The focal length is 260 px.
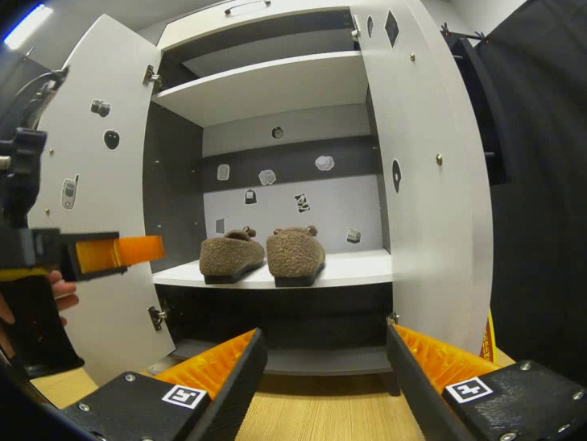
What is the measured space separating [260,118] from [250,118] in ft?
0.110

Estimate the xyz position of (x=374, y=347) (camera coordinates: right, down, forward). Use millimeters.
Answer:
(152, 292, 435)

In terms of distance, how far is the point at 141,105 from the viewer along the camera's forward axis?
0.432m

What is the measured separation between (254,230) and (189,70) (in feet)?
1.938

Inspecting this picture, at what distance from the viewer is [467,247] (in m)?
0.115

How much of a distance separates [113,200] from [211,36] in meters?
0.487

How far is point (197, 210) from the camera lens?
0.700m

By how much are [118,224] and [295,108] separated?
56.1 centimetres

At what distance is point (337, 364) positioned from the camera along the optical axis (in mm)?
402

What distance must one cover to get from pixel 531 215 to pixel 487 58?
31.24 inches

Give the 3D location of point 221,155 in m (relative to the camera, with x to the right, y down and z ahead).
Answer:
(-0.219, -0.216, 0.721)

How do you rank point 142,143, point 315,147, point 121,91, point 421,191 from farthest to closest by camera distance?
point 315,147 > point 142,143 > point 121,91 > point 421,191

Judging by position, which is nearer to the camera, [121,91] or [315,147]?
[121,91]

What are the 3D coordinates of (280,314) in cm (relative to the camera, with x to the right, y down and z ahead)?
(-4.0, 29.4, 66.4)

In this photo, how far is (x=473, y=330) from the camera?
0.355 ft

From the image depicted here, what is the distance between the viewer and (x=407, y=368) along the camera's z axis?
0.316 feet

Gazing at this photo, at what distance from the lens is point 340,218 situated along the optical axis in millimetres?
672

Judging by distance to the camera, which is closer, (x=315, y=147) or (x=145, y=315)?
(x=145, y=315)

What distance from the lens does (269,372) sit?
1.319 ft

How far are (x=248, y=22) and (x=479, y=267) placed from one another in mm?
662

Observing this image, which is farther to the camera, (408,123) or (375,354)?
(375,354)

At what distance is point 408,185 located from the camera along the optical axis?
225mm

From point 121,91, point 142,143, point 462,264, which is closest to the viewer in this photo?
point 462,264
